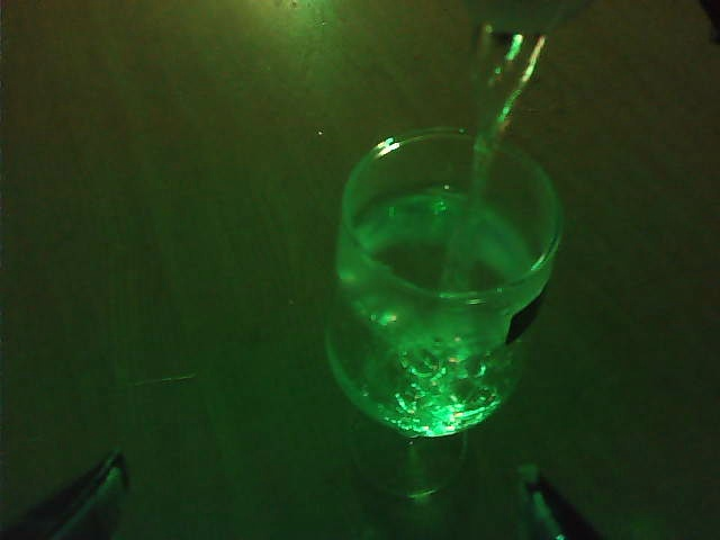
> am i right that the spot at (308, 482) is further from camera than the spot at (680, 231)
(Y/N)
N.
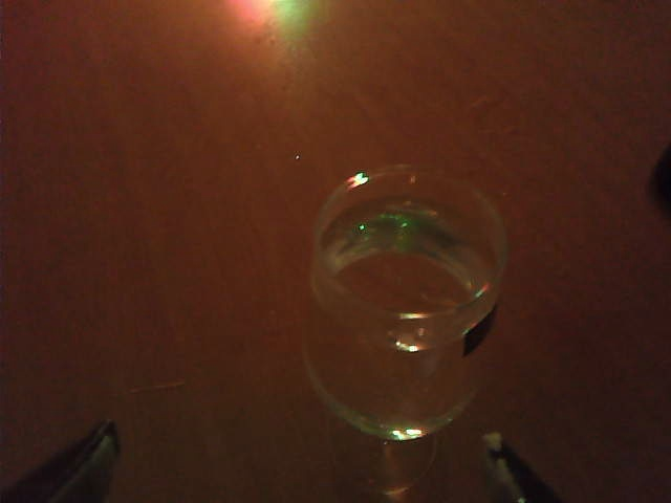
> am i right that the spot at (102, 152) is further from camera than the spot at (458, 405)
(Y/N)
Y.
